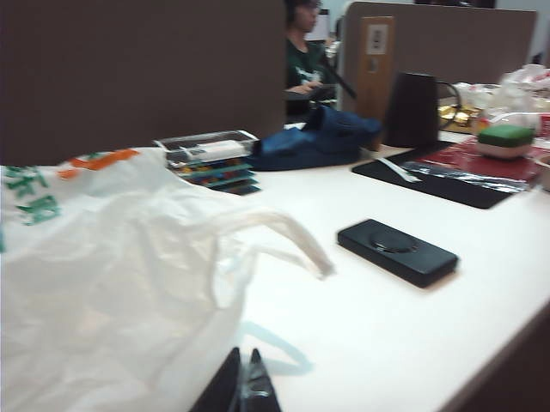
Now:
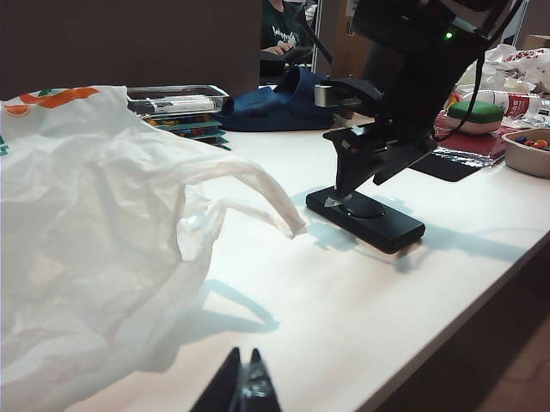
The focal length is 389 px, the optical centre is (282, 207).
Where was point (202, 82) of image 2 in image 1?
[232, 129]
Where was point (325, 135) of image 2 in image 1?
[352, 169]
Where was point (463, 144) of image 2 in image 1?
[495, 170]
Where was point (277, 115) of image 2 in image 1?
[304, 153]
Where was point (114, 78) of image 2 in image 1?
[151, 130]
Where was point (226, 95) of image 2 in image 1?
[255, 139]
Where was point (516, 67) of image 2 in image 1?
[545, 86]
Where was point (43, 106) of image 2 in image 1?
[90, 169]
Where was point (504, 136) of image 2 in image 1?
[537, 159]
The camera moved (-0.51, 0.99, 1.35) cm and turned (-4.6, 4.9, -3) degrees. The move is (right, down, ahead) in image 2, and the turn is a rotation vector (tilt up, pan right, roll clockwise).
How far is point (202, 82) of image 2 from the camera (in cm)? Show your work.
Same point in image 1: (232, 129)
Lens distortion: small
With the camera's turn undone = (232, 129) rotated by (4.6, -4.9, 3) degrees = (202, 91)
Disparity in y = 91 - 82 = 9 px, too small to triangulate
Depth ≈ 86.0 cm
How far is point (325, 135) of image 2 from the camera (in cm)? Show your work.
Same point in image 1: (352, 169)
Lens distortion: small
With the camera's turn undone = (352, 169) rotated by (4.6, -4.9, 3) degrees = (321, 141)
Disparity in y = 141 - 135 = 6 px, too small to triangulate
Depth ≈ 79.0 cm
